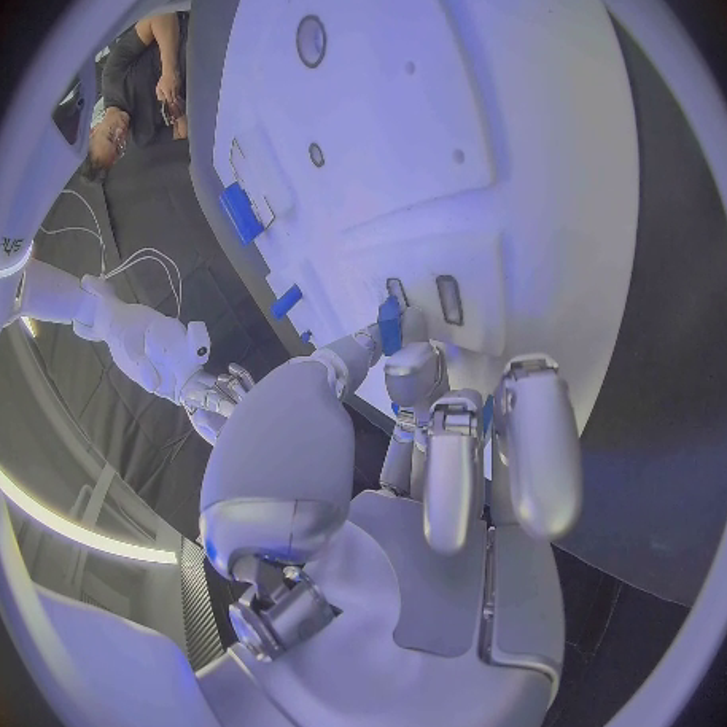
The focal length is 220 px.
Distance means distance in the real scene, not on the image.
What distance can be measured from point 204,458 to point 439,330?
133.0 cm

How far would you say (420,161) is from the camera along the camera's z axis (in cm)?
6.9

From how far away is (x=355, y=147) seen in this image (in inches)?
3.31

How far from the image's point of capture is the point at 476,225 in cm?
7.6

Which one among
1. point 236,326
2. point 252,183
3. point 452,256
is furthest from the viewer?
point 236,326

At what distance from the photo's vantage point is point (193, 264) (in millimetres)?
769

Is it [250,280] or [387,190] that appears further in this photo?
[250,280]

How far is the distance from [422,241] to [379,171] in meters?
0.034

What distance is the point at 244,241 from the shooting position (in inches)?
8.39

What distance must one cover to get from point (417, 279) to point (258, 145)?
0.508ft

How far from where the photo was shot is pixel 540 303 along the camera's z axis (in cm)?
7.2

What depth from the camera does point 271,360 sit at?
108.9 cm

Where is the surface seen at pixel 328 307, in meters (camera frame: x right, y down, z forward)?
(-0.038, -0.049, 0.230)

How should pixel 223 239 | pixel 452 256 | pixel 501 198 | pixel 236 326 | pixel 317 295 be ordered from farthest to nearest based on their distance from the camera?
pixel 236 326
pixel 223 239
pixel 317 295
pixel 452 256
pixel 501 198

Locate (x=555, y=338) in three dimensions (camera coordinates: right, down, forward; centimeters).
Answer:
(8.6, -1.0, 7.3)

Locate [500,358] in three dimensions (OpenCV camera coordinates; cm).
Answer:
(7.7, -0.3, 10.6)

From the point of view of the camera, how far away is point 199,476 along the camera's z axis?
0.955 meters

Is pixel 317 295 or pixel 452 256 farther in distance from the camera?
pixel 317 295

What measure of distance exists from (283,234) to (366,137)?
16.0 centimetres

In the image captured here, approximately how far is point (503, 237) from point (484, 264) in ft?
0.040

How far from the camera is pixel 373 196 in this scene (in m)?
0.097

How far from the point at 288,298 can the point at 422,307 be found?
0.523 feet

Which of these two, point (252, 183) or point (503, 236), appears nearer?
point (503, 236)
